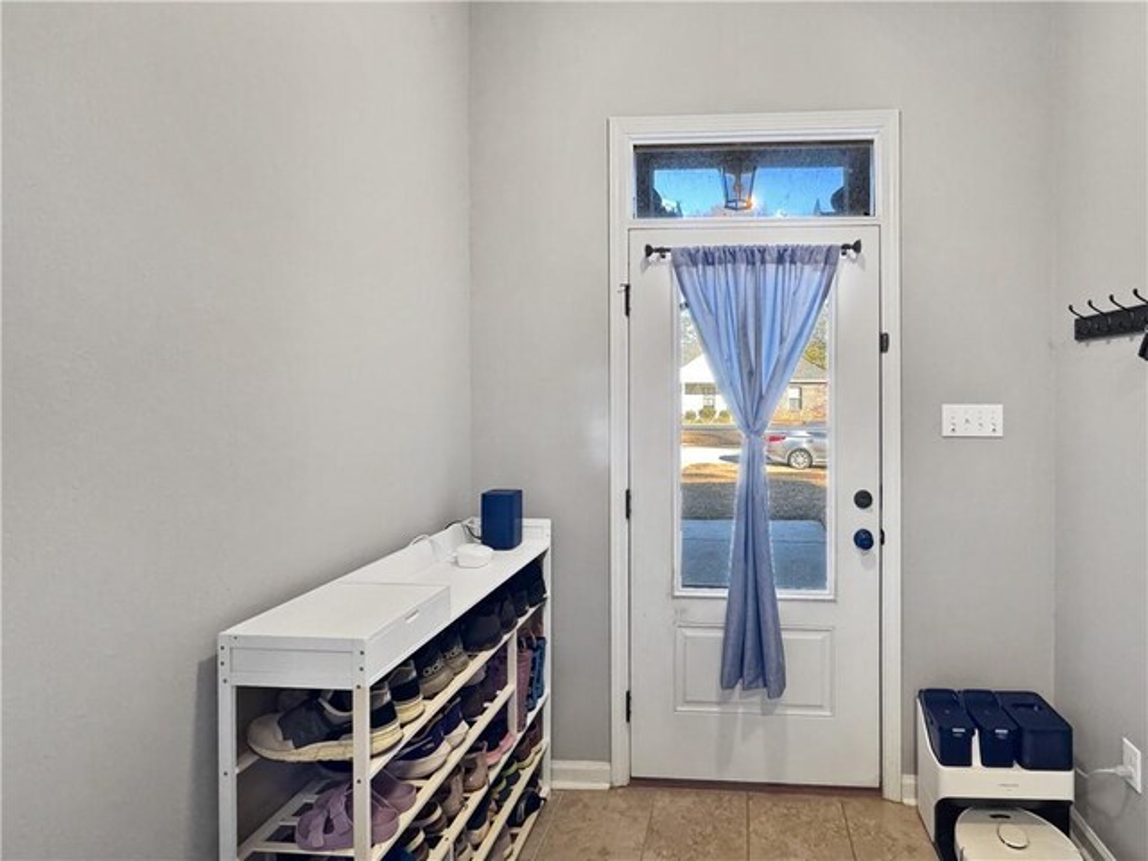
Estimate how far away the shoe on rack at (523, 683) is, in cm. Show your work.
Endpoints: (525, 637), (521, 729)
Actual size ≈ 28.9 cm
Apparent size = sqrt((525 - 521)^2 + (729 - 637)^2) = 92 px
Focal length ≈ 770 px
Distance from the camera = focal length * actual size / apparent size = 770 * 28.9 / 92 = 241.9 cm
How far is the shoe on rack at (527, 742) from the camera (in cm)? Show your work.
Endpoints: (541, 725), (519, 768)
Actual size ≈ 15.9 cm
Apparent size = sqrt((541 - 519)^2 + (768 - 725)^2) = 48 px
Distance from the camera = focal length * actual size / apparent size = 770 * 15.9 / 48 = 255.1 cm
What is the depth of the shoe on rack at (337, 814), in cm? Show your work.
Endpoints: (293, 834), (400, 815)
Actual size ≈ 20.1 cm
Apparent size = sqrt((400 - 293)^2 + (834 - 815)^2) = 109 px
Distance from the camera = focal length * actual size / apparent size = 770 * 20.1 / 109 = 142.0 cm
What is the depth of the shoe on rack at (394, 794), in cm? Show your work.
Endpoints: (372, 781), (415, 802)
Actual size ≈ 9.6 cm
Apparent size = sqrt((415 - 372)^2 + (802 - 781)^2) = 48 px
Distance from the camera = focal length * actual size / apparent size = 770 * 9.6 / 48 = 154.0 cm
